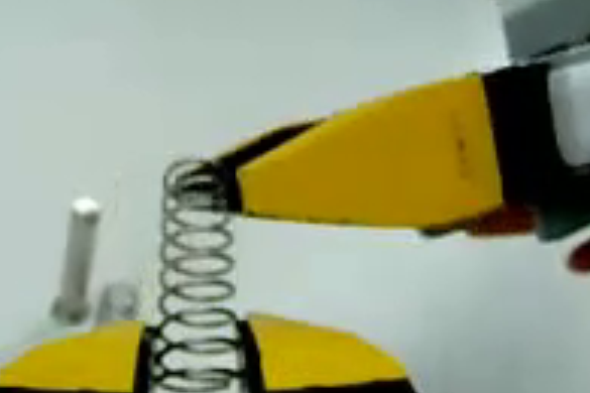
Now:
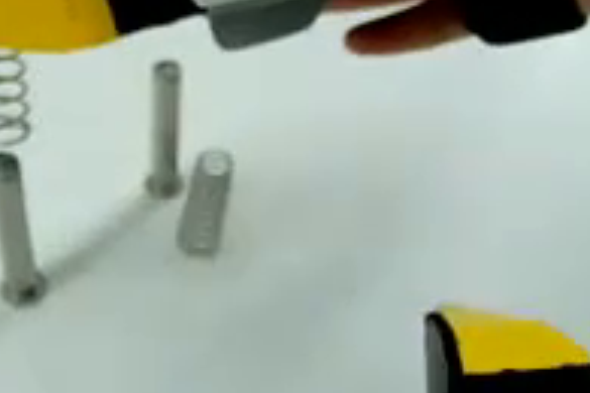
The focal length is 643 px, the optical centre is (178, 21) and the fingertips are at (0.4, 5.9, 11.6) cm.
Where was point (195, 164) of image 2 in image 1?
[102, 294]
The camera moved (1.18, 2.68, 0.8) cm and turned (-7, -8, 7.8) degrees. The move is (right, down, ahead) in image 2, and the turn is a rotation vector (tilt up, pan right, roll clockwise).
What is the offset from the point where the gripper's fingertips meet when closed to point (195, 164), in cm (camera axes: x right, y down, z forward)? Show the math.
Match in image 1: (102, 294)
Lens distortion: too large to triangulate
Depth ≈ 26.9 cm
Right of the camera = (x − centre x) × depth ÷ focal length = (195 − 178) × 26.9 ÷ 643 = 0.7 cm
Down from the camera = (y − centre y) × depth ÷ focal length = (164 − 21) × 26.9 ÷ 643 = 6.0 cm
Offset = (right, down, depth) − fingertips = (0.7, 6.0, 26.9) − (0.4, 5.9, 11.6) = (0.3, 0.1, 15.3) cm
Would closing now pinch that exact spot? no
